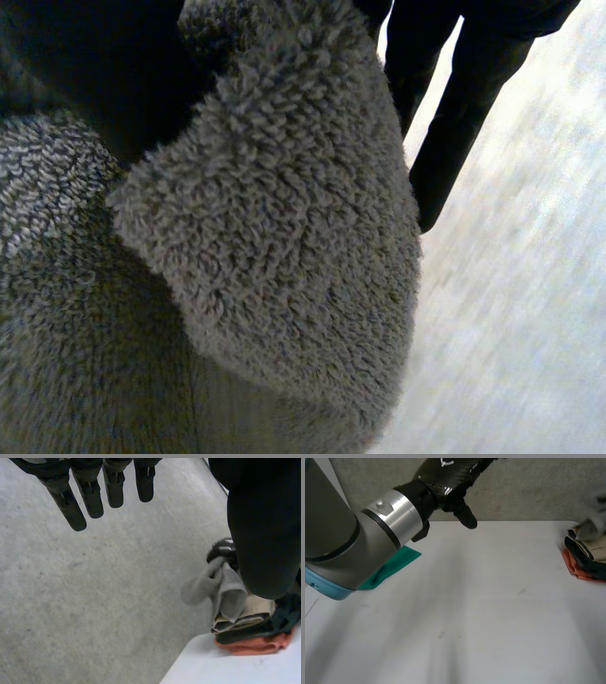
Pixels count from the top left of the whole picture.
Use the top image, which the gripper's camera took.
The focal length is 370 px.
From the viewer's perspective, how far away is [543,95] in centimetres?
54.4

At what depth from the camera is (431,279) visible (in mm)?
489

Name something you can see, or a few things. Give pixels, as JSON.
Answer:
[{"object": "grey towel", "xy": [276, 238]}]

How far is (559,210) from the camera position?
50.5 cm

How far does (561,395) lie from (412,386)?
181 mm

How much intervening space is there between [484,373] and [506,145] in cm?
31.1

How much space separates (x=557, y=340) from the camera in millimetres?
468

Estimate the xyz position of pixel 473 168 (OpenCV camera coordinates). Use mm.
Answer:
(243, -78, 521)

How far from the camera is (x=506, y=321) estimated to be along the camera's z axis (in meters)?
0.475

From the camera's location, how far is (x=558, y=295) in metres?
0.481

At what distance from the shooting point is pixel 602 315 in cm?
47.4

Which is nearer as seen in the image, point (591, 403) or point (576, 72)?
point (591, 403)

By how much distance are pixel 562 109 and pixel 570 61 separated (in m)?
0.083

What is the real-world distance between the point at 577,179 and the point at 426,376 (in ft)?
1.126

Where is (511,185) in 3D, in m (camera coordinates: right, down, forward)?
(0.293, -0.053, 0.514)

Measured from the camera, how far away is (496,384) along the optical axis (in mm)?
459

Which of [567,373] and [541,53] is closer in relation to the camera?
[567,373]
